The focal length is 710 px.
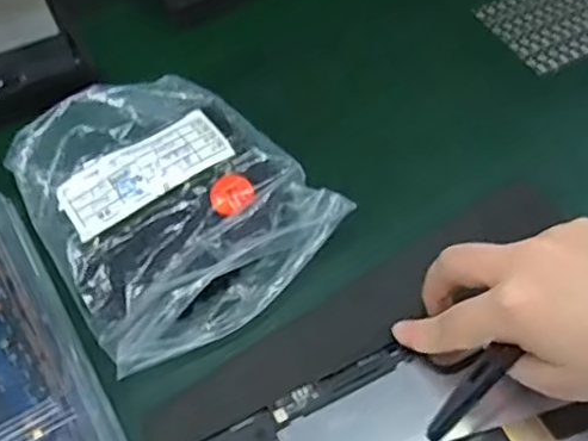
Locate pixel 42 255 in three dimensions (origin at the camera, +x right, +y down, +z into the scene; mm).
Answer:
(-139, 19, 408)

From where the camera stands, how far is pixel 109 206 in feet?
1.337

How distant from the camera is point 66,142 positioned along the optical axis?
1.366 feet

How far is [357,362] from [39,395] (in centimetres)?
14.7

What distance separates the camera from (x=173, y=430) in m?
0.342

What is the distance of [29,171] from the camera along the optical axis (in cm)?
41.5

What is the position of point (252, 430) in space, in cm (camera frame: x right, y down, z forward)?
(-1.8, 9.3, 33.2)

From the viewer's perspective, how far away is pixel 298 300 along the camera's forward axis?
0.418m

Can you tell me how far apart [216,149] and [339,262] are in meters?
0.100

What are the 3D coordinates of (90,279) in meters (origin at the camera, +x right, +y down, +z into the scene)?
(-0.110, 0.031, 0.396)

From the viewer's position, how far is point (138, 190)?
410 millimetres

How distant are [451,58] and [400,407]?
0.869 ft

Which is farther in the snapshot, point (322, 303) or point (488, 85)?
point (488, 85)

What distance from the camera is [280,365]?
1.190ft

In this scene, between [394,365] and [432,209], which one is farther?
[432,209]

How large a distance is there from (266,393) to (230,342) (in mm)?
58

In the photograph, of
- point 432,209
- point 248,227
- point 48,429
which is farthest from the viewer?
point 432,209

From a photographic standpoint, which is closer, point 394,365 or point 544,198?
point 394,365

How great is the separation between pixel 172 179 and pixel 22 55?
154mm

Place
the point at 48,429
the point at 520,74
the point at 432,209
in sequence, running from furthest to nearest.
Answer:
the point at 520,74
the point at 432,209
the point at 48,429

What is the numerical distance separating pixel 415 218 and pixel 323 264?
0.064 meters

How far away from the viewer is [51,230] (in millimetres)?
411

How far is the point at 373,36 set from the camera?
1.684 ft
